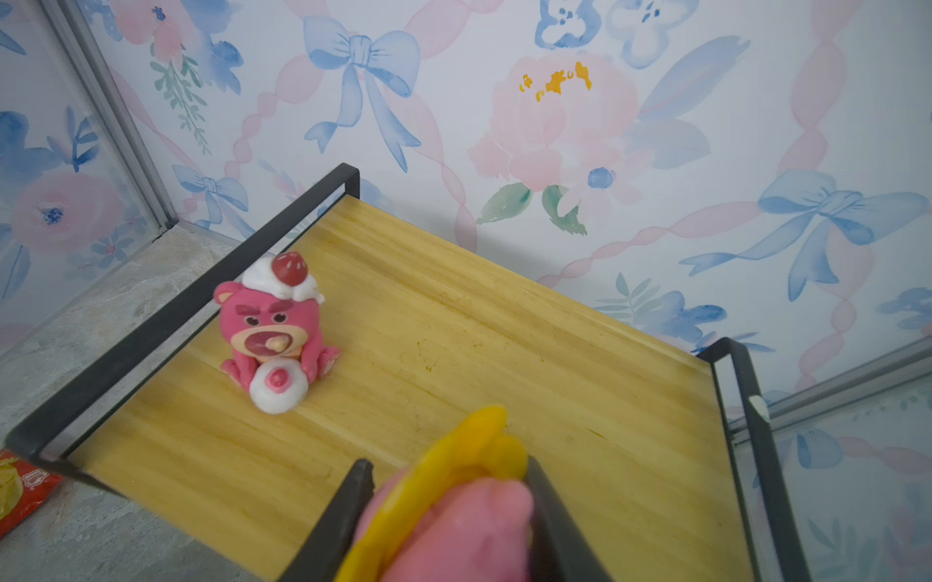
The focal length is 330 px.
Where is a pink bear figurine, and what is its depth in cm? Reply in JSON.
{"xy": [270, 312], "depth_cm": 12.3}
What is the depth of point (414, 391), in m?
0.171
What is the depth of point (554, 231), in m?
0.473
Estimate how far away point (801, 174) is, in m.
0.349
